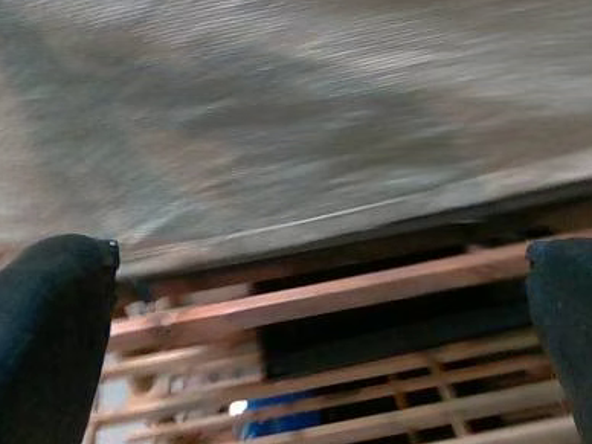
Tell me the distance from the viewpoint to the spot at (x=6, y=170). Answer in inches. Round it. Leave out the unit.
10

Of the spot at (x=571, y=318) and the spot at (x=533, y=22), which sits deeper in the scene?
spot at (x=533, y=22)

Say the depth of the spot at (x=350, y=275). Answer in inches. Round it. Leave out the unit.
12

